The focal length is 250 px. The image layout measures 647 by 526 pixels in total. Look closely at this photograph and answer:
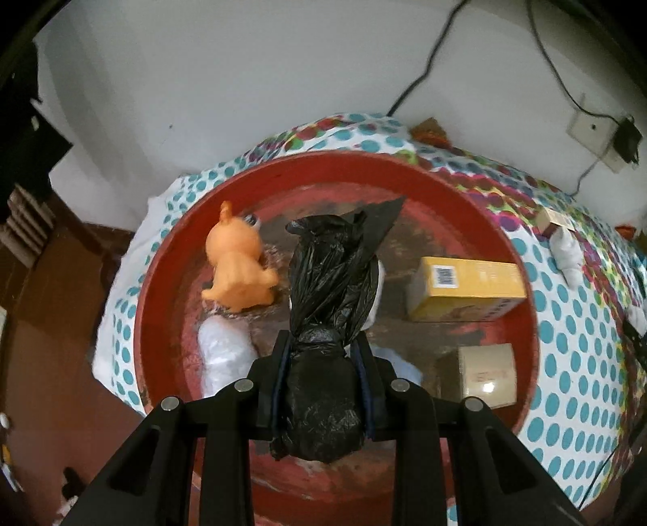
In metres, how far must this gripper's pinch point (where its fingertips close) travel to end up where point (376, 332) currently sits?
0.069

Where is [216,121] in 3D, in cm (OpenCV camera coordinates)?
(-20.4, -29.4, 38.2)

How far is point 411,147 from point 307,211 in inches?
6.44

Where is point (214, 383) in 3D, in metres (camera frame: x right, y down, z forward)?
(-0.066, 0.066, 0.131)

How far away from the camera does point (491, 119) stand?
25.2 centimetres

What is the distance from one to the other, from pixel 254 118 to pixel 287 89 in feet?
0.292

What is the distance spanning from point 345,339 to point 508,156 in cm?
41.2

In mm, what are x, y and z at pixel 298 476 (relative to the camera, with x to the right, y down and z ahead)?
(-17, 141, 132)

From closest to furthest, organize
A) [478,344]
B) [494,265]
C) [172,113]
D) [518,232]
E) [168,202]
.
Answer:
[494,265] → [478,344] → [518,232] → [172,113] → [168,202]

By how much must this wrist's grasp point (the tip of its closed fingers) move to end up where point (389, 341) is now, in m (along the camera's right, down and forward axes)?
(0.052, 0.016, 0.050)

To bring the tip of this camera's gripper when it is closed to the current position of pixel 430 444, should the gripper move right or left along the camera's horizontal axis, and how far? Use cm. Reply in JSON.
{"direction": "right", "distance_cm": 2.8}

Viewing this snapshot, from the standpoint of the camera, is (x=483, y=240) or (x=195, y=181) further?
(x=195, y=181)

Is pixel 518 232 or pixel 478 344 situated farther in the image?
pixel 518 232

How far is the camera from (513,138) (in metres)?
0.260

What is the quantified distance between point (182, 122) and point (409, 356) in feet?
1.849

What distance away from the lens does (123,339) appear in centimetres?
28.5

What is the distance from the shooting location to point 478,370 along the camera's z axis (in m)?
0.125

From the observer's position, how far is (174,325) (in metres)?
0.183

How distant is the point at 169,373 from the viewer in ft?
0.518

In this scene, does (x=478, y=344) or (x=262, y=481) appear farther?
(x=478, y=344)

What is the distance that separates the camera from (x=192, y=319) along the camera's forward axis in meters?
0.190

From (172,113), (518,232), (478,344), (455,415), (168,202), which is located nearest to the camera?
(455,415)

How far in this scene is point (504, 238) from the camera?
181 mm

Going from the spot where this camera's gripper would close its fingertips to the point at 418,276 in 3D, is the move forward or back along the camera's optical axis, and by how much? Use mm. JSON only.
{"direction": "forward", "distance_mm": 38}

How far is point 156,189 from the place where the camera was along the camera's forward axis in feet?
1.980

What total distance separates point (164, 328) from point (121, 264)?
363mm

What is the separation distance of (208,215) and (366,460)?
0.802ft
